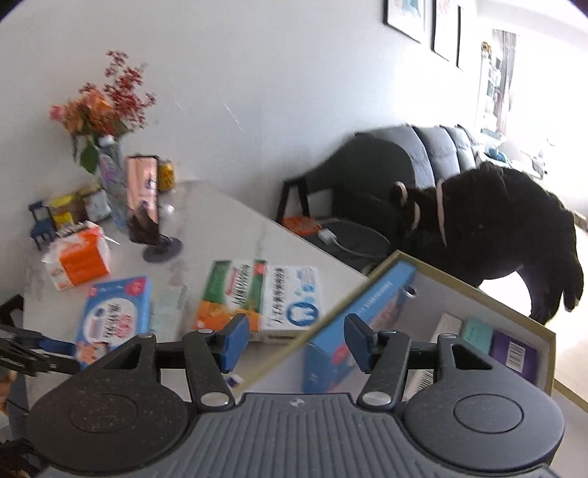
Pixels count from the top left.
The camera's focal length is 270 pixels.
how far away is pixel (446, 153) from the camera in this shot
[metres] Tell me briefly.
Along the camera's viewing axis, pixel (446, 153) is 1.681 m out.
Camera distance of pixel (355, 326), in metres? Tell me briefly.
The distance between the lens and pixel (355, 326) is 0.109 m.
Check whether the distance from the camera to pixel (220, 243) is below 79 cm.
yes
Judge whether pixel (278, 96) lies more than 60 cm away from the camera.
yes
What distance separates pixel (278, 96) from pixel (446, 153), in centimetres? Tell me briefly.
distance from pixel (278, 96) to pixel (446, 153) is roughly 140.5 cm
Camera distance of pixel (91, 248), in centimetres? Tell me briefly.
From where the picture was taken, pixel (91, 248) is about 40.3 cm away.
